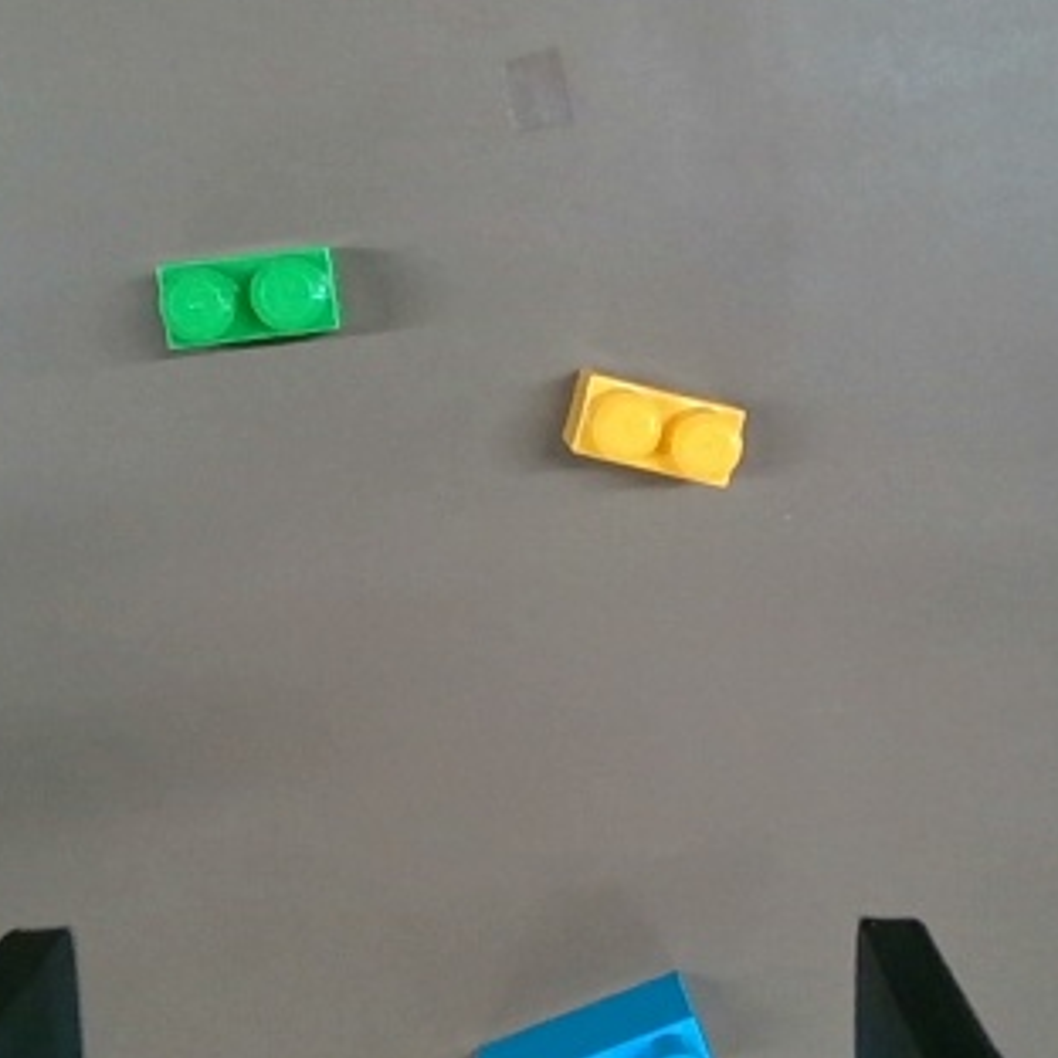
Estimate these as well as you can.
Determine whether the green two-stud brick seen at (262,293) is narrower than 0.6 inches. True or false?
false

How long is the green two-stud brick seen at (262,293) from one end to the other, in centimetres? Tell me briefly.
Physically, the green two-stud brick seen at (262,293) is about 6.2 centimetres in length.

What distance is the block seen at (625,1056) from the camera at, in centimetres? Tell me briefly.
From the viewpoint of this photo, the block seen at (625,1056) is 52.8 centimetres away.

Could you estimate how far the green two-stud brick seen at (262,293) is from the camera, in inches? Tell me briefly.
Measured from the camera, the green two-stud brick seen at (262,293) is 18.3 inches away.

